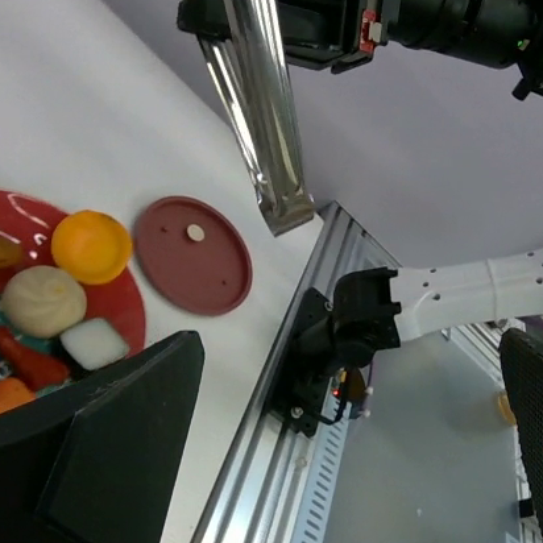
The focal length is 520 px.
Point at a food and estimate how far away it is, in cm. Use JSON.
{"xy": [44, 301], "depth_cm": 38.7}
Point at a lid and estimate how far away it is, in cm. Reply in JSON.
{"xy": [194, 258], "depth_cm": 57.0}
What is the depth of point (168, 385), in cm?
12.5
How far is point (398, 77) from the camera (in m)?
0.703
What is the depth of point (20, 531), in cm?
7.0
